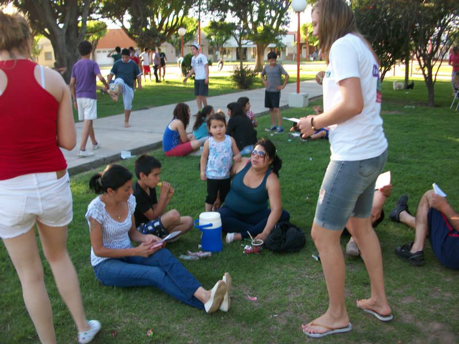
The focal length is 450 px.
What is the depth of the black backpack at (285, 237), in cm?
401.6
